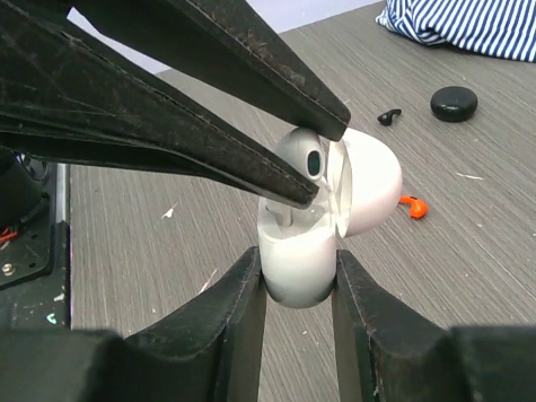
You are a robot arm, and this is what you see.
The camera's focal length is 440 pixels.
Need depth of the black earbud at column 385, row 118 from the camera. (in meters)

0.483

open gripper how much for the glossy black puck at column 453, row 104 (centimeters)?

4.7

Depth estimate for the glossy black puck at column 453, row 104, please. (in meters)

0.466

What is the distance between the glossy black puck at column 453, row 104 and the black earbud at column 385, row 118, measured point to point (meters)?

0.072

